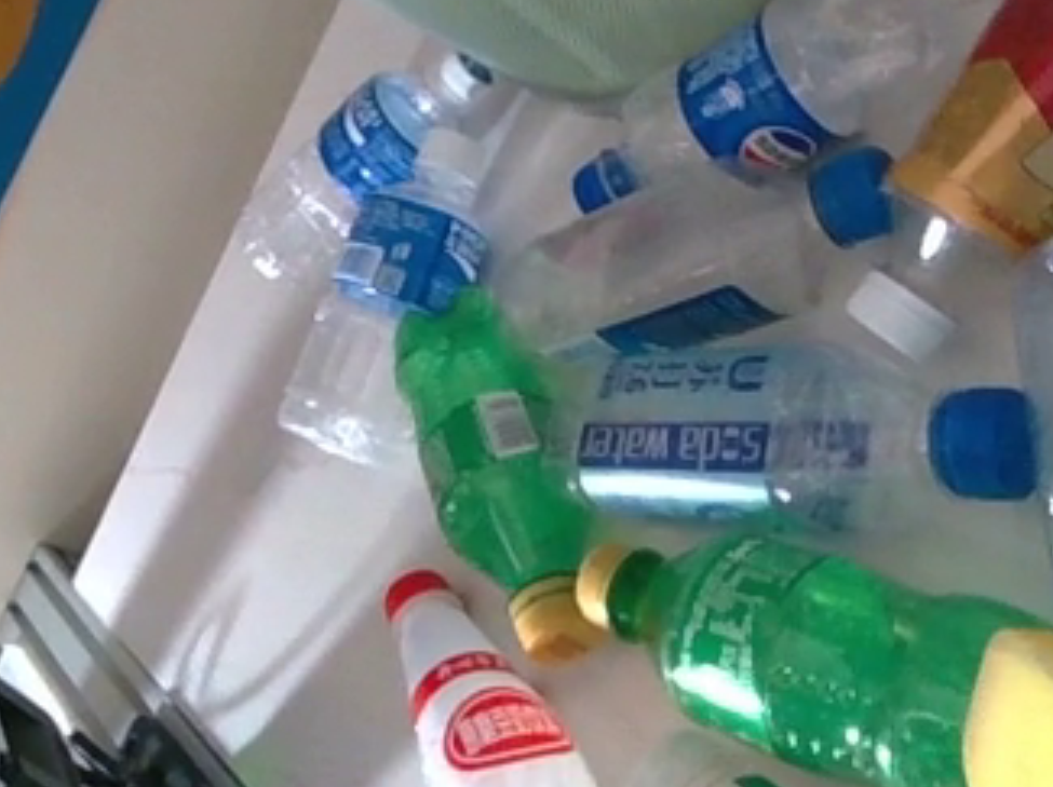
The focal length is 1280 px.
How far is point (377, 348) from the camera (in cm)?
58.2
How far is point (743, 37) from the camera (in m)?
0.464
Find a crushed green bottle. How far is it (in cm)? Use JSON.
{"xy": [513, 516], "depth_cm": 47.0}
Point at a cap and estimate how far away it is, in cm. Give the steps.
Location: (983, 435)
Opposite edges: (981, 390), (981, 500)
Size in the image = 500 − 390 = 110 px
Physical size ≈ 3.1 cm
Distance from the camera = focal length × physical size / size in the image = 1280 × 3.1 / 110 = 36.1 cm
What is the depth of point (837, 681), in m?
0.344
